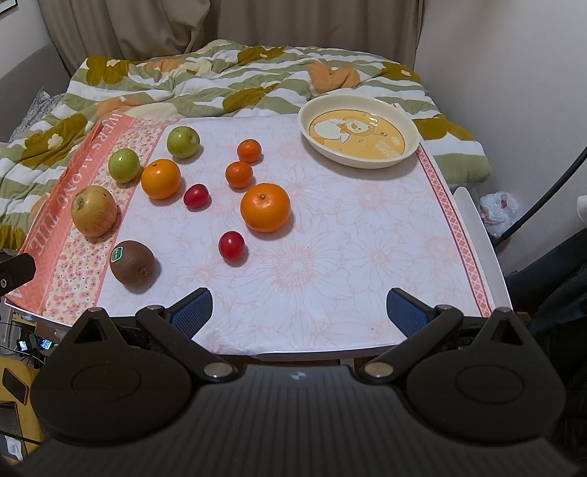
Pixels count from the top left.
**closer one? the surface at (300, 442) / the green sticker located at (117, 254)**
The surface at (300, 442).

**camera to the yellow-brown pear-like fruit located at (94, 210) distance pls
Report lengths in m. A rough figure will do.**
About 0.28 m.

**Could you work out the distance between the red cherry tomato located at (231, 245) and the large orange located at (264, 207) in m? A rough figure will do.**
About 0.05 m.

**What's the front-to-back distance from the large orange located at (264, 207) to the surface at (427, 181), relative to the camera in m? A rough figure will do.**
About 0.08 m.

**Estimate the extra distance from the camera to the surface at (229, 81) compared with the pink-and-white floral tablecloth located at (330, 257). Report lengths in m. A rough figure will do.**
About 0.63 m.

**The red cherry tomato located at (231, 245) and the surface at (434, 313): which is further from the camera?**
The red cherry tomato located at (231, 245).

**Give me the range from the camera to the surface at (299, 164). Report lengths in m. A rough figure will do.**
About 0.40 m.

